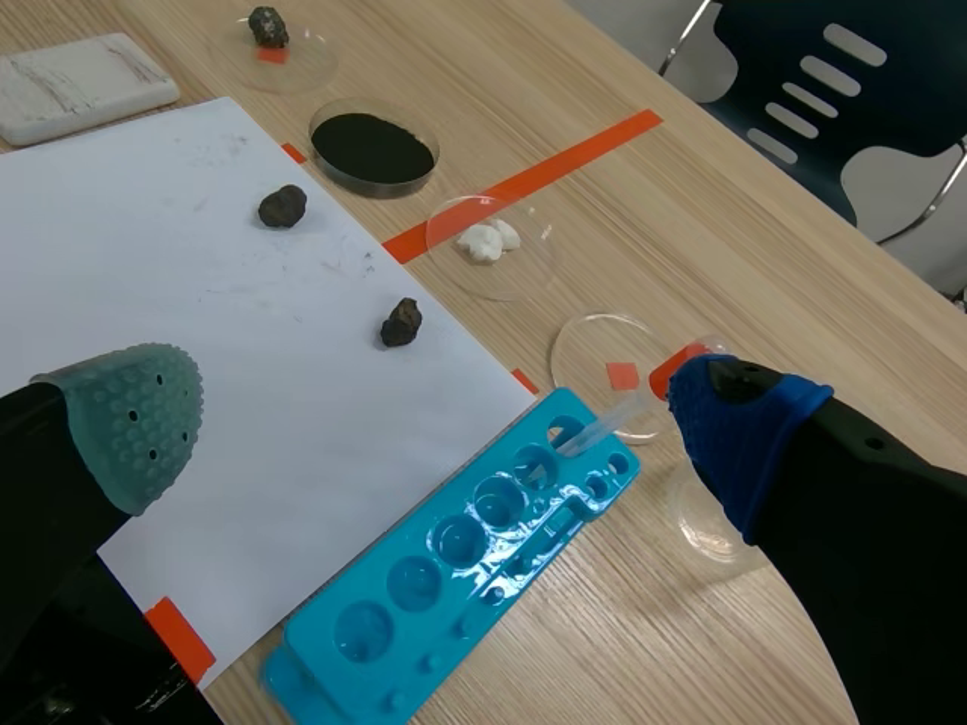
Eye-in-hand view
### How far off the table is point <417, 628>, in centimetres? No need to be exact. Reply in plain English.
It's 7cm up.

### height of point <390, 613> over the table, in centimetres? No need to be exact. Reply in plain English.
Its height is 7cm.

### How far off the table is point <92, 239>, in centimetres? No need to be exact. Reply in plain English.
It's 0cm up.

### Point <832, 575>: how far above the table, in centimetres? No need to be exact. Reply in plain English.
It's 22cm up.

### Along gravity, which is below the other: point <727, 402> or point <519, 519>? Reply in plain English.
It's point <519, 519>.

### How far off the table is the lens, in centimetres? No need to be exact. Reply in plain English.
The camera is at 28cm.

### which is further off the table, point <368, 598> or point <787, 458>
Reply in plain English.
It's point <787, 458>.

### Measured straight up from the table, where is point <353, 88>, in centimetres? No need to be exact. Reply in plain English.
It's 0cm up.

